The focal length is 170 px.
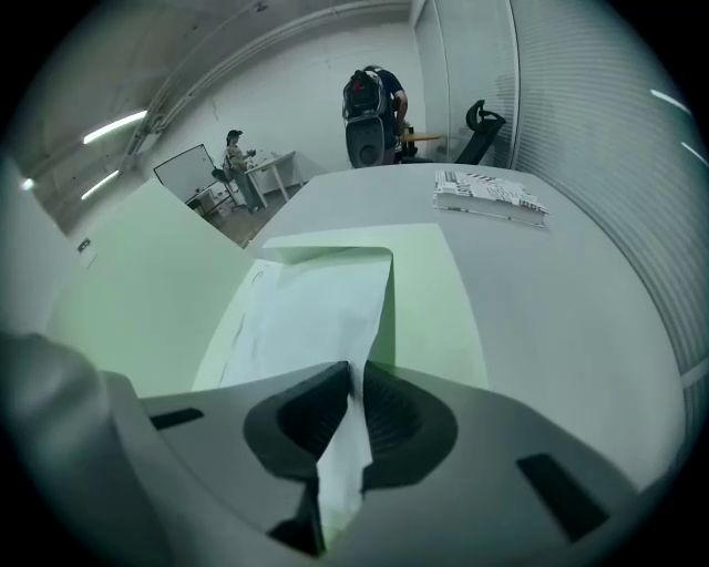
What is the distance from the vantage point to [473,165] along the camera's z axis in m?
0.508

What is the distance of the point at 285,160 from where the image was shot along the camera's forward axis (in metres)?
2.733

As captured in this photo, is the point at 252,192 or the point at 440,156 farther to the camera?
the point at 252,192

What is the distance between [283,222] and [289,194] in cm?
314.3

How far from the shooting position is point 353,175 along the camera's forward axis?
0.566m

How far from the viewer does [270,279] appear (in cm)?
25.9

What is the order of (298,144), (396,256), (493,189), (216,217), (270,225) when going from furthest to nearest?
(216,217), (298,144), (270,225), (493,189), (396,256)

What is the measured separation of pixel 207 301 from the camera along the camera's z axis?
0.222m

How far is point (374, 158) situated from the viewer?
3.789ft

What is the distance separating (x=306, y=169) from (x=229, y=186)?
177.2 cm

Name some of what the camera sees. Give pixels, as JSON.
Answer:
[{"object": "sheet", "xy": [309, 311]}]

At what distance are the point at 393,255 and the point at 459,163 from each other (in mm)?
1140

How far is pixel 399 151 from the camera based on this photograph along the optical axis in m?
1.714

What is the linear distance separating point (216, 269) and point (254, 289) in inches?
3.20

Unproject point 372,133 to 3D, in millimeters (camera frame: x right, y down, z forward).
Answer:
(148, -1103, 1013)

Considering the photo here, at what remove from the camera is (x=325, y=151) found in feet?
8.433

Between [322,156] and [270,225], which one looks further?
[322,156]

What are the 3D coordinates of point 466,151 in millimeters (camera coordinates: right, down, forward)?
(680, -774, 737)
